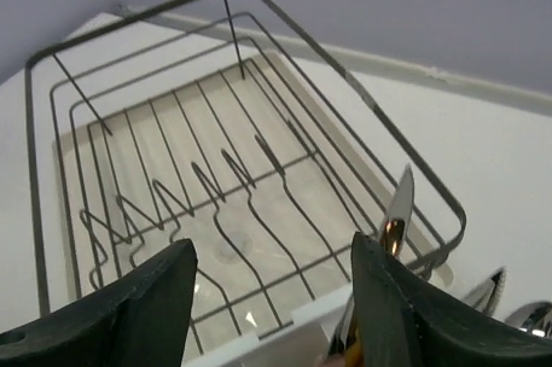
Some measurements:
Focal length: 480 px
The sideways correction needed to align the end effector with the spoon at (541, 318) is 18.6 cm right.
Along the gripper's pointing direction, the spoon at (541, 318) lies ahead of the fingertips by 6.3 cm.
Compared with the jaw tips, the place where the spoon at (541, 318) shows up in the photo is lower.
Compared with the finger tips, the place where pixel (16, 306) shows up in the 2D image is lower.
